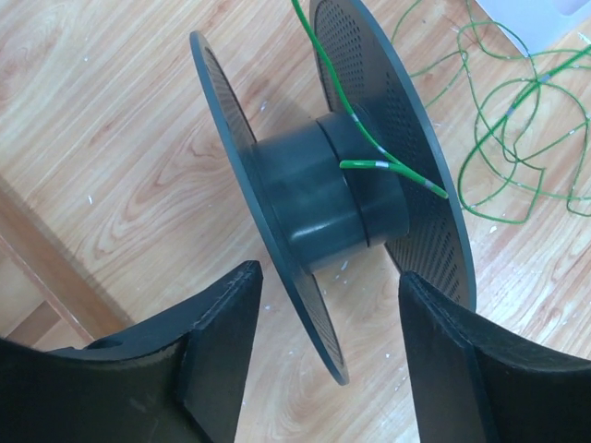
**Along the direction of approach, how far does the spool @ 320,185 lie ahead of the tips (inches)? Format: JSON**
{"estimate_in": 2.2}

